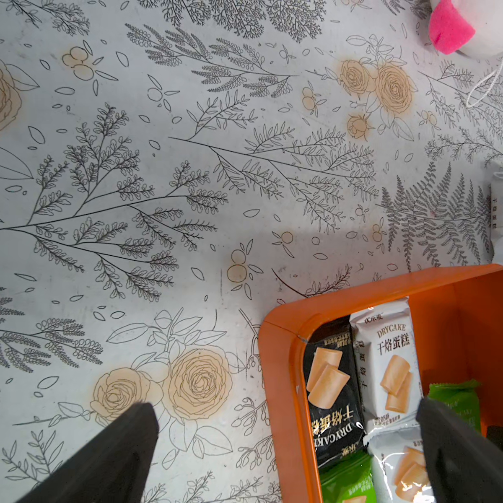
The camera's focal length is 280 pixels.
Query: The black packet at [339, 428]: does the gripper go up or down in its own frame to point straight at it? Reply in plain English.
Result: For pointing at the black packet at [339, 428], the required vertical shift in the end effector's frame is down.
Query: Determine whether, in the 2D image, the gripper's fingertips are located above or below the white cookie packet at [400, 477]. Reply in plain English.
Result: In the 2D image, the gripper's fingertips are above the white cookie packet at [400, 477].
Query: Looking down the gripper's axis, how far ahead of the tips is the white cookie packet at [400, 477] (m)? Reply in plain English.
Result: Ignoring sideways offset, the white cookie packet at [400, 477] is ahead of the fingertips along the tool axis by 0.037 metres.
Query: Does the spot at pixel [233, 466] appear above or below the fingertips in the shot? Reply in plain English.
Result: In the shot, the spot at pixel [233, 466] is below the fingertips.
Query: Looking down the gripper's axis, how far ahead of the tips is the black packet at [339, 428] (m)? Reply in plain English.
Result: Ignoring sideways offset, the black packet at [339, 428] is ahead of the fingertips along the tool axis by 0.042 metres.
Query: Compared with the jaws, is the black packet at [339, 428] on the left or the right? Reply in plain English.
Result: Relative to the end effector, the black packet at [339, 428] falls on the right.
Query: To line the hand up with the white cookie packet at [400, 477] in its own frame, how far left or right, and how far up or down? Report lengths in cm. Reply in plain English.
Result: To line the gripper up with the white cookie packet at [400, 477] in its own frame, it should move 7.5 centimetres to the right and 11.1 centimetres down.
